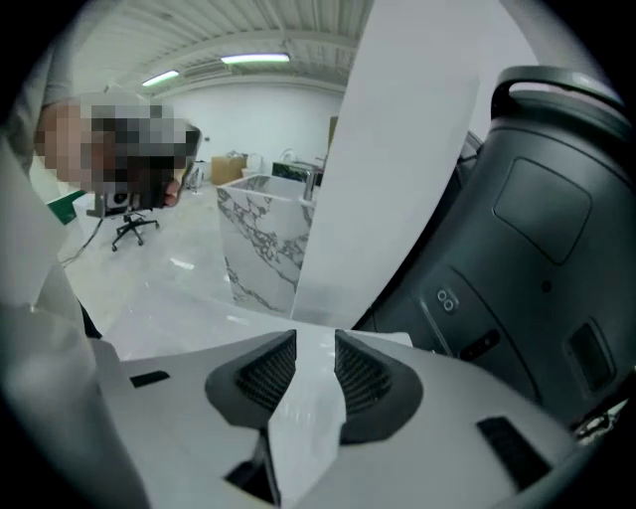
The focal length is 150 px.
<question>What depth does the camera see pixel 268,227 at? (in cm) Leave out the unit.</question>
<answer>64</answer>
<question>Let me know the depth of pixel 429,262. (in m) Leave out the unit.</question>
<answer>0.32</answer>
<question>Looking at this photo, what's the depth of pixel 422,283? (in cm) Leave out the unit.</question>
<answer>33</answer>
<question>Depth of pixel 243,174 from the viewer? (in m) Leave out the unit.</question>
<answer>2.97</answer>
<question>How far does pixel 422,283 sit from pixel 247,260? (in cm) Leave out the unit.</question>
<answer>78</answer>
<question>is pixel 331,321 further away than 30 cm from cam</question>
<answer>yes</answer>
